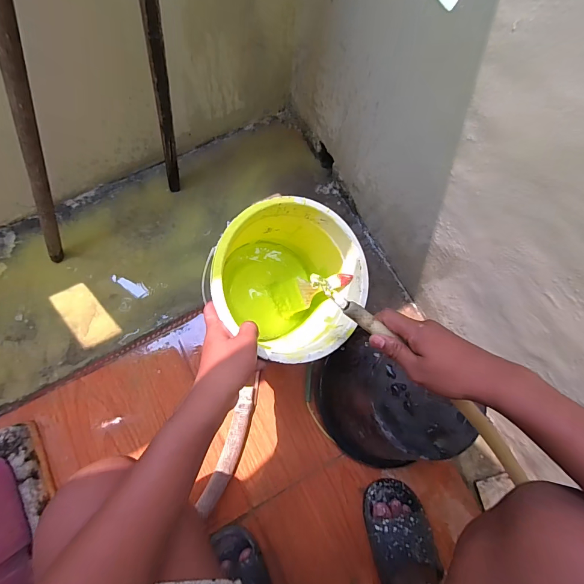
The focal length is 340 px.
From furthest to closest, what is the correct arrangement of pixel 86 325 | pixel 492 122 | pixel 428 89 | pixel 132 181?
pixel 132 181 → pixel 86 325 → pixel 428 89 → pixel 492 122

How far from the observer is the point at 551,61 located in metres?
0.31

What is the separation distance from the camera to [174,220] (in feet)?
2.74

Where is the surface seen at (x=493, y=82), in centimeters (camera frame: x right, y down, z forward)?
(22.2, -23.0, 37.1)

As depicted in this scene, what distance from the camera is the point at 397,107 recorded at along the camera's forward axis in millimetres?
541

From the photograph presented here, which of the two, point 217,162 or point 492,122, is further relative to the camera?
point 217,162

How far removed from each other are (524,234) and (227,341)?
39.2 centimetres

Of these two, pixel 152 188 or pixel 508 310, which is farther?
pixel 152 188

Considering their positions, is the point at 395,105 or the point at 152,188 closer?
the point at 395,105

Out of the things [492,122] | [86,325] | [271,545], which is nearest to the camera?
[492,122]

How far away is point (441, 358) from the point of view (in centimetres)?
35.5

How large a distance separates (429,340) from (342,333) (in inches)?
5.63

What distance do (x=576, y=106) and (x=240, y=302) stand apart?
1.701 ft

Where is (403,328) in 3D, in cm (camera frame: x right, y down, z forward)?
(12.5, 4.1, 38.6)

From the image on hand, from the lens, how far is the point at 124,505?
307 mm

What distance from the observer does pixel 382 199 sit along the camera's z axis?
2.323 feet

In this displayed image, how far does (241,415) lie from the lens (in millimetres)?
694

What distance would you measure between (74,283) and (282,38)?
0.72m

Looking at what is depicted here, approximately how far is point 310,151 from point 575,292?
2.274 feet

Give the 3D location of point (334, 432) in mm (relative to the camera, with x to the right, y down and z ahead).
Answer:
(87, 288, 714)

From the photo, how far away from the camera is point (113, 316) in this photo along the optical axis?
0.80m

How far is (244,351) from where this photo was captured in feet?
1.28

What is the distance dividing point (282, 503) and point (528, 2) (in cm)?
82.9
